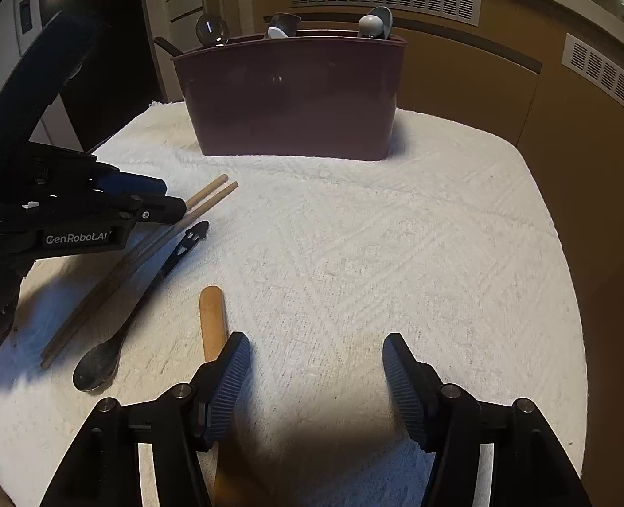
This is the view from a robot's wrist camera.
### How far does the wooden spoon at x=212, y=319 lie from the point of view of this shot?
About 130 millimeters

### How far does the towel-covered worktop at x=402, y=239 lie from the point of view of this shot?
About 163 millimeters

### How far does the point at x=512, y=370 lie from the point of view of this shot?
About 105 millimeters

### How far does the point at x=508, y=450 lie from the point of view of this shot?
About 43 millimeters

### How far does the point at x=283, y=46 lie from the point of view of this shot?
About 151 millimeters

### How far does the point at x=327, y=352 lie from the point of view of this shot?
About 122 millimeters

